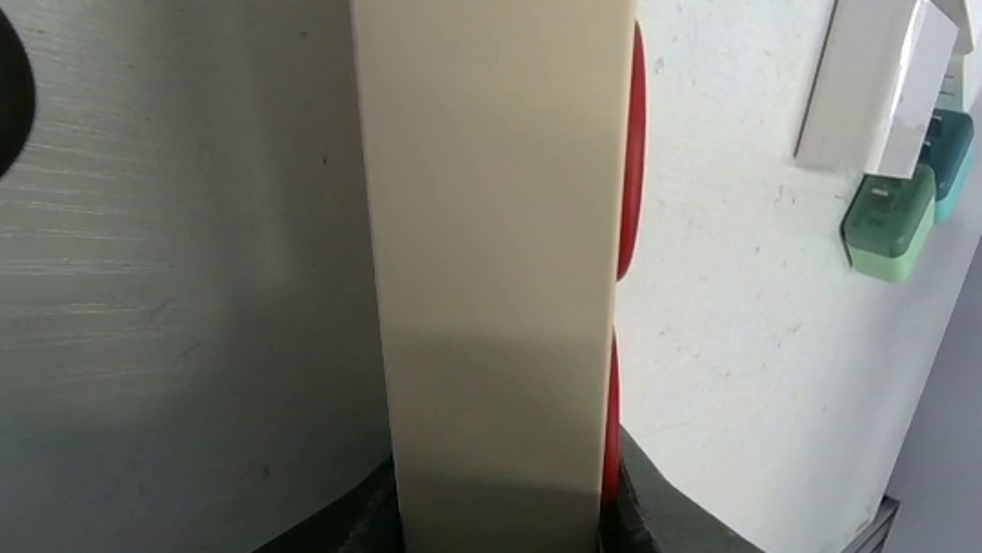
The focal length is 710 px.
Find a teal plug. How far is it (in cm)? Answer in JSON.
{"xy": [950, 150], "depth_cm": 32.8}
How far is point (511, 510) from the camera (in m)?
0.097
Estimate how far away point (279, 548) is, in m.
0.086
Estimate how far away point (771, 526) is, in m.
0.392
